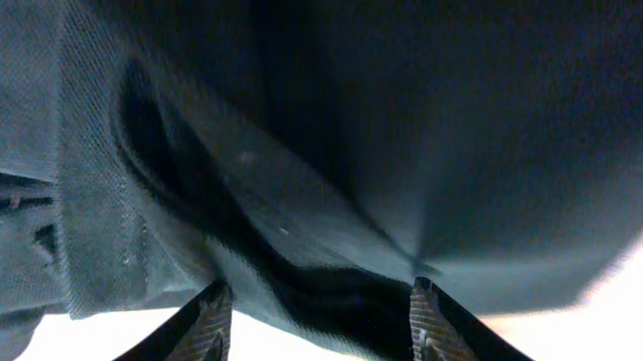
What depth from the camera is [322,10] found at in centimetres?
8.0

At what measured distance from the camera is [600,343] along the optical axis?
19.9cm

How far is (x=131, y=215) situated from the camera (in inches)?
3.76

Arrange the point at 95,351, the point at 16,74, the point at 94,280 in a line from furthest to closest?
1. the point at 95,351
2. the point at 94,280
3. the point at 16,74

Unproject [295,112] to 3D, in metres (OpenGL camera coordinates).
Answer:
(-0.007, 0.018, -0.091)

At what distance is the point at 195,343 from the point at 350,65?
0.238ft

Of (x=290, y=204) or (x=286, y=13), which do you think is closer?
(x=286, y=13)

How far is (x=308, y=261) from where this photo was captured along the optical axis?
11.1cm

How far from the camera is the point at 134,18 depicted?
74 mm

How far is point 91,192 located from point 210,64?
0.152 feet

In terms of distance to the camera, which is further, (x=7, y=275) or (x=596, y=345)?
(x=596, y=345)

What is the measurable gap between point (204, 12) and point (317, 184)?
0.051m

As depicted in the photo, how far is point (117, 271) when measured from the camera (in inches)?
4.00

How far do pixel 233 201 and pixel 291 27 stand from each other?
4.8 cm

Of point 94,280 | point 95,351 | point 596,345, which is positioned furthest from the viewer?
point 596,345

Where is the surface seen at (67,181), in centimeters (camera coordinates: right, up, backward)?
(-6.5, 0.0, -8.8)

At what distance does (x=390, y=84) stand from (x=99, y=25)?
6.9cm

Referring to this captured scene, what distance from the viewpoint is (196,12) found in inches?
3.00

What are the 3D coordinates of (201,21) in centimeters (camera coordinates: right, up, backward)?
(-2.7, 3.5, -7.7)

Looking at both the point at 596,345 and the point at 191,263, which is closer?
the point at 191,263

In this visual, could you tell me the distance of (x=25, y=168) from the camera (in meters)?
0.087

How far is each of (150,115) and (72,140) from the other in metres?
0.020

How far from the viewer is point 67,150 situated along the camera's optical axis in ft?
0.280
